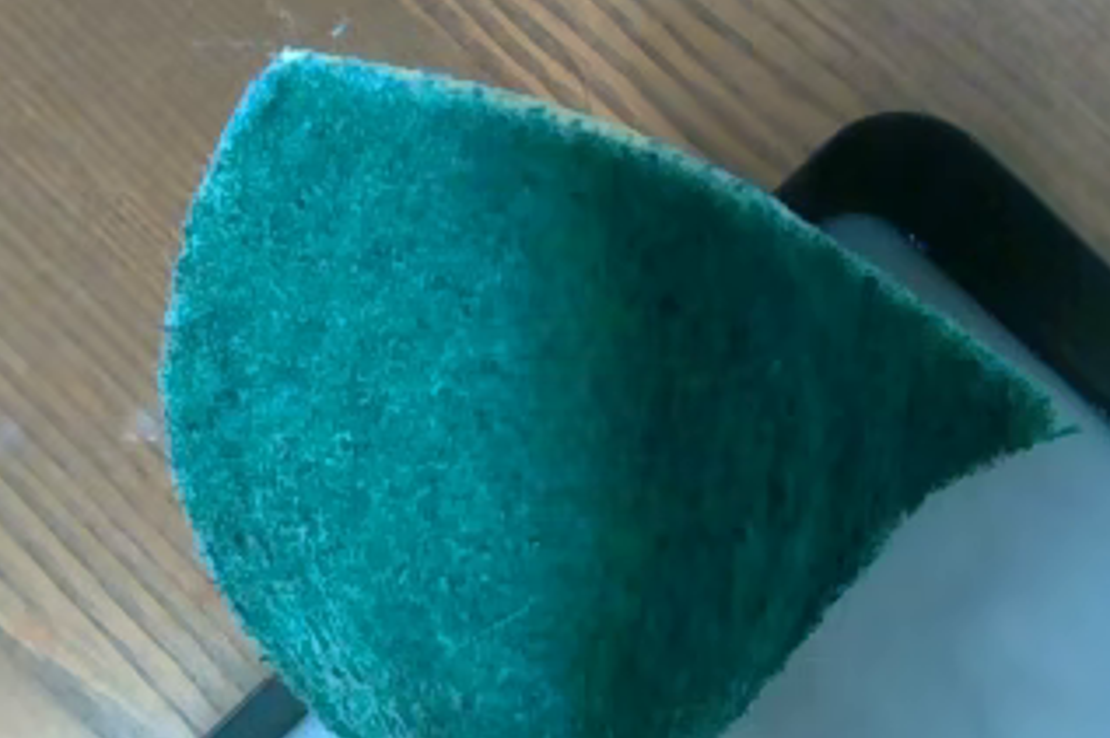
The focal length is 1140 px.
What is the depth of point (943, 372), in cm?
8.6
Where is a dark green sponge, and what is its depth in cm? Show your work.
Position in the image: (572, 414)
Endpoints: (277, 664), (729, 176)
Span in pixels = sqrt((729 - 277)**2 + (664 - 176)**2) = 665 px
Physical span ~ 4.9 cm
Distance from the camera = focal length * physical span / span in pixels = 1140 * 4.9 / 665 = 8.4 cm
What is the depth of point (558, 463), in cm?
7.9
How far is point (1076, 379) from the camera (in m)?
0.284
